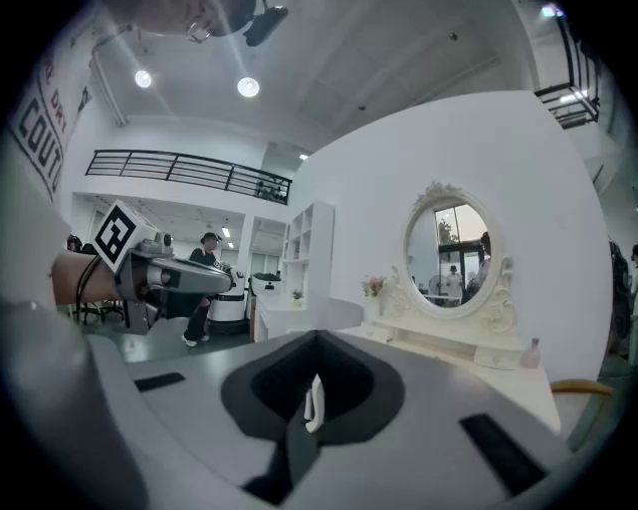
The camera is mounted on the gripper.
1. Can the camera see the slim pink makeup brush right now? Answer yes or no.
no
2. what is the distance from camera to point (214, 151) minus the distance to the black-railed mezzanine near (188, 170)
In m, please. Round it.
0.5
